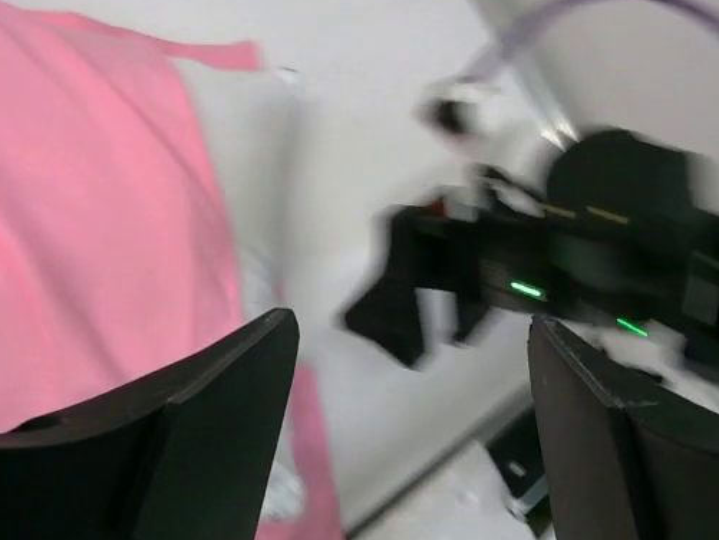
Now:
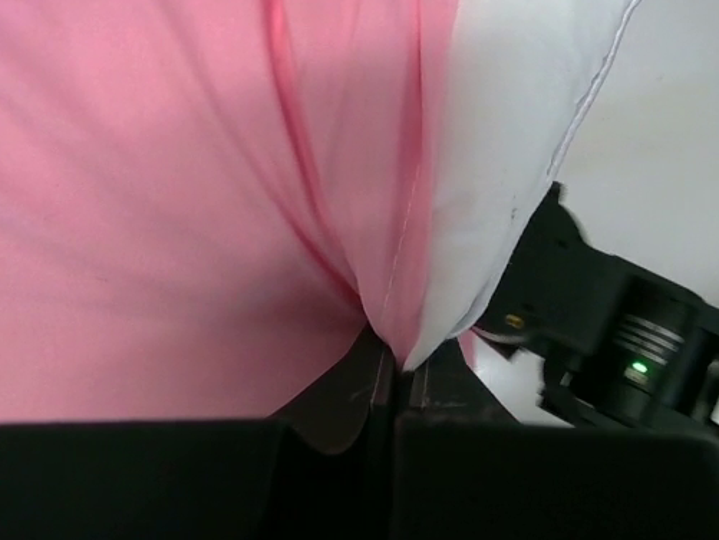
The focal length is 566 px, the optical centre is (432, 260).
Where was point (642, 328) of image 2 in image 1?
moved
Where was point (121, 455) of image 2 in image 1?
on the gripper
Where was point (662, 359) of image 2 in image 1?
moved
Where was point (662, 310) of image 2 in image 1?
moved
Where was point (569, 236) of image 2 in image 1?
moved
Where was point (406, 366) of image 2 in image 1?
on the gripper
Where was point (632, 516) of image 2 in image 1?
on the gripper
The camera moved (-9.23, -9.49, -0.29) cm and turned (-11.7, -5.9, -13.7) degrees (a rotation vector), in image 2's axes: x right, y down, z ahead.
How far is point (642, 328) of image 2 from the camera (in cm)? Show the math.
In image 1: it moved, so can't triangulate
Estimated depth ≈ 22.8 cm
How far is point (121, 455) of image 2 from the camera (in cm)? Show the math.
In image 1: it moves with the camera, so can't triangulate
Estimated depth ≈ 3.3 cm
